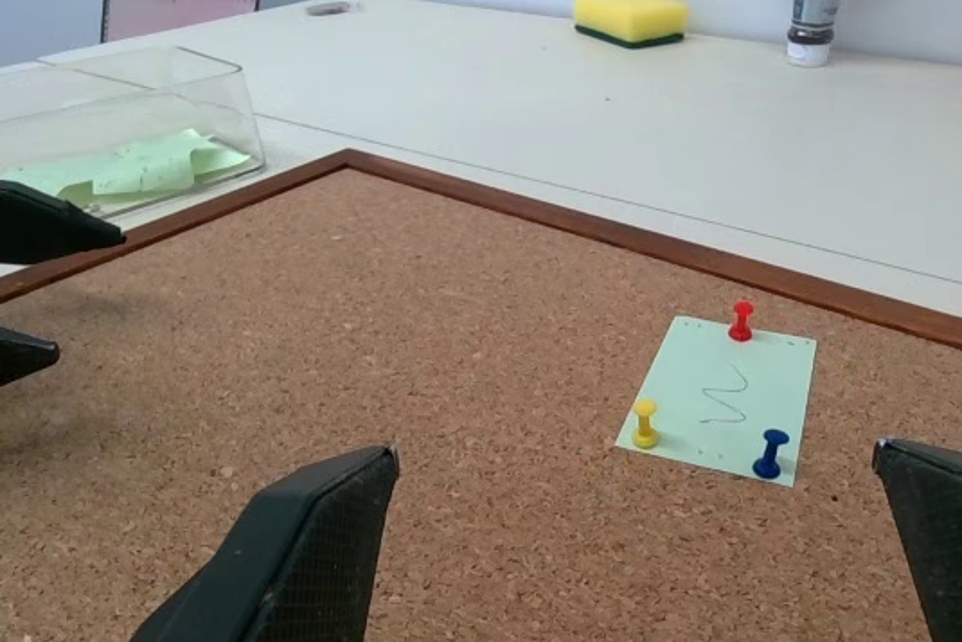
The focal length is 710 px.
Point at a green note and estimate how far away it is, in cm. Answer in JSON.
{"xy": [720, 400], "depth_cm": 21.9}
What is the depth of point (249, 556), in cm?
6.7
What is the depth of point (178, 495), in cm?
19.1
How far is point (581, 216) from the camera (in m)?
0.322
